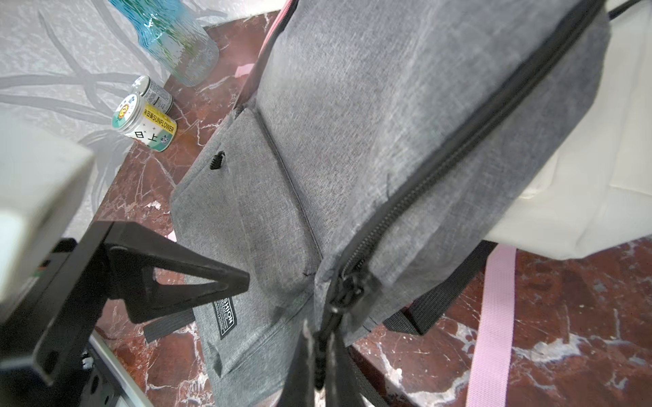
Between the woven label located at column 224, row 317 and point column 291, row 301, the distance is 8.9 centimetres.
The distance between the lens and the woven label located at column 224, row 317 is 21.5 centimetres.
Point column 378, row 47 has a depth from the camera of 14.5 centimetres.
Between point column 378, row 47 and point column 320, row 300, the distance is 14.7 centimetres.
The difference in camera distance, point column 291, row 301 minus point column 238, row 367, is -3.1 centimetres.
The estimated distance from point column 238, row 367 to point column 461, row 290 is 21.2 centimetres.
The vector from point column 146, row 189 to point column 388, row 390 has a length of 56.3 centimetres.
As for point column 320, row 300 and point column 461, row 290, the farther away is point column 461, row 290.
